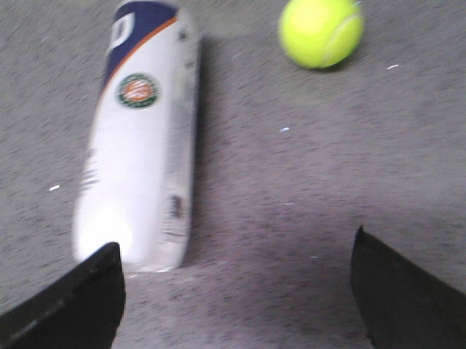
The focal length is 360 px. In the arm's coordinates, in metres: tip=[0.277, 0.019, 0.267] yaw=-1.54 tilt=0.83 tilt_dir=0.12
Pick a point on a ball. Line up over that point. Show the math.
Ball: at (319, 30)
Going straight down, the gripper lands at: (261, 308)
Gap right in the image ≈ 0.059 m
Gap up in the image ≈ 0.202 m
Image right, in the arm's axes = (cos(yaw), sin(yaw)) = (cos(-1.54), sin(-1.54)) = (0.031, -1.000)
Image up, in the arm's axes = (-sin(yaw), cos(yaw)) = (1.000, 0.031)
Move = gap right × image right + gap up × image up = 0.059 × (0.031, -1.000) + 0.202 × (1.000, 0.031) = (0.204, -0.053) m
Target = tip + move = (0.277, 0.019) + (0.204, -0.053) = (0.481, -0.034) m
Length of the move = √(0.204² + (-0.053)²) = 0.211 m
Lined up before the move (within 0.02 m)? 0.211 ≥ 0.02, so no
